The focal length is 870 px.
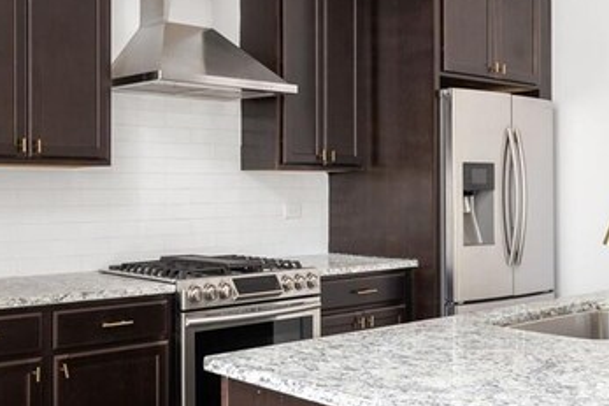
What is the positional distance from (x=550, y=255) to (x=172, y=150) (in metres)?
2.31

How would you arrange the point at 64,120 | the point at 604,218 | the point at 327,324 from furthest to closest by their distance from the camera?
the point at 604,218, the point at 327,324, the point at 64,120

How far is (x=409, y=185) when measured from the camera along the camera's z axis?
4.72m

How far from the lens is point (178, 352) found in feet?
11.9

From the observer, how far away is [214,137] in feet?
15.2

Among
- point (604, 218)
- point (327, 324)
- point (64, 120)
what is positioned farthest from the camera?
point (604, 218)

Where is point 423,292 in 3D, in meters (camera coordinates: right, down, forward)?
(0.64, 0.48, 4.67)

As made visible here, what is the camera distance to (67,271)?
4020mm

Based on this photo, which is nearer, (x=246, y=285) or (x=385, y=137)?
(x=246, y=285)

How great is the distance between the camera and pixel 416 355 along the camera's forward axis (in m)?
2.07

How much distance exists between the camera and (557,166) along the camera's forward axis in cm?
534

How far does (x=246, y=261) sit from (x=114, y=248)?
2.13ft

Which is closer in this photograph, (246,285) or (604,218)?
(246,285)

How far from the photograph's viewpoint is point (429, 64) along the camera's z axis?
15.2 feet

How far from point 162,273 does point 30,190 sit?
74 centimetres

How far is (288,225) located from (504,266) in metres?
1.23

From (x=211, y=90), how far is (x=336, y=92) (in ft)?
2.90

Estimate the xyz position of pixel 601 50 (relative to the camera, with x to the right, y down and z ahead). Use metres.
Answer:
(1.71, -0.88, 5.13)

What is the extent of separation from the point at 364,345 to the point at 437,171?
2.51 m

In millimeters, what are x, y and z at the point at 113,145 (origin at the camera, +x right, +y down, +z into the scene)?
(-932, -282, 4191)

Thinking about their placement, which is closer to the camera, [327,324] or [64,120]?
[64,120]

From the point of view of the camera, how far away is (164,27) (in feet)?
13.2

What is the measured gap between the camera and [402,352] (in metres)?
2.11
